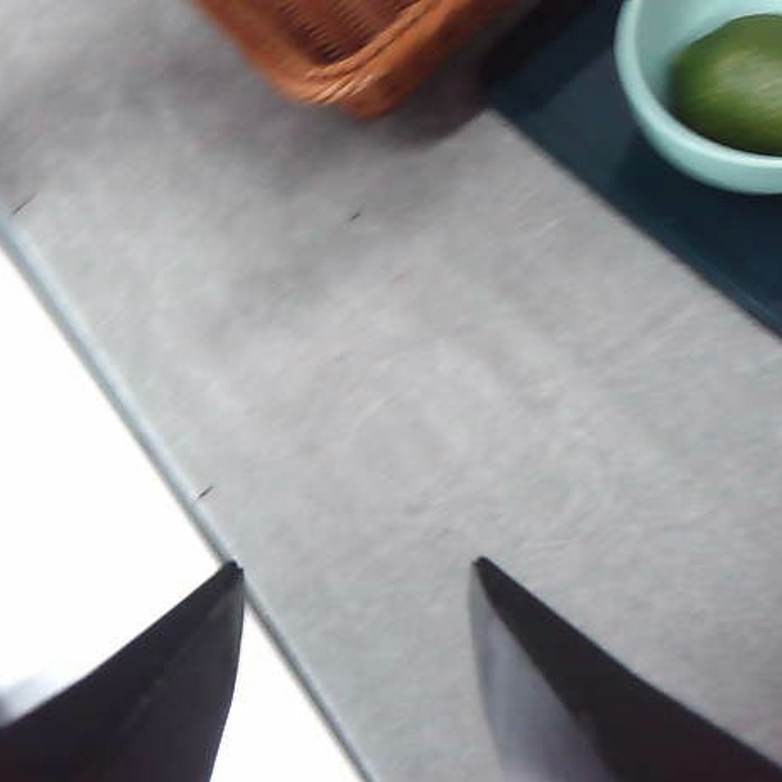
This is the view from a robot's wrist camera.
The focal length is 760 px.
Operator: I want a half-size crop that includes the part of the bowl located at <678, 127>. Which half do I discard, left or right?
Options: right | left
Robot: left
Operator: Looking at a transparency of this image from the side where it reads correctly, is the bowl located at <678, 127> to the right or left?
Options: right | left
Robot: right
